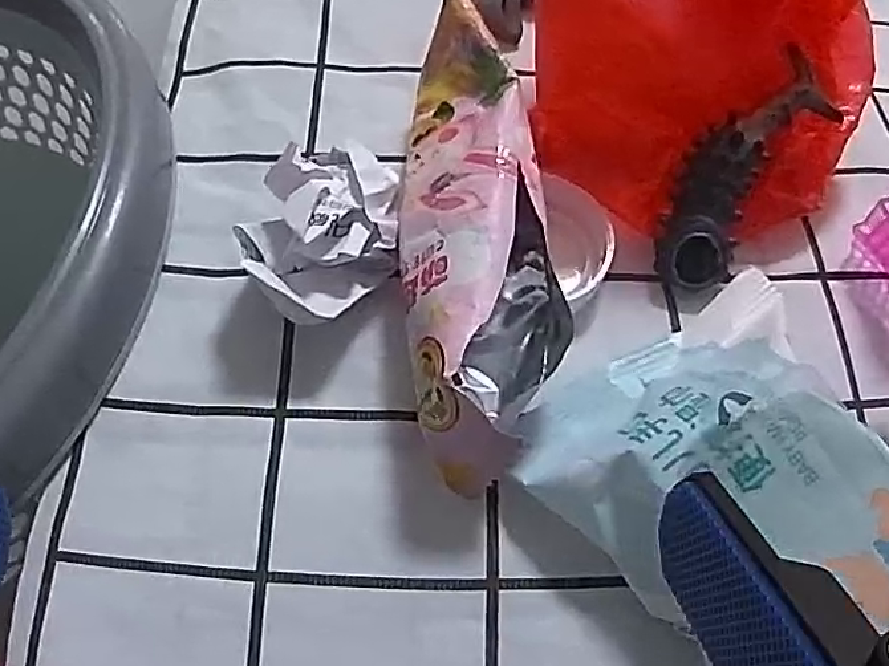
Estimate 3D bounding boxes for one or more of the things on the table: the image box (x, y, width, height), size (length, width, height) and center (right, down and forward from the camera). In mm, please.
1. crumpled white paper: [234, 143, 167, 181], [40, 32, 26], [-28, -21, 189] mm

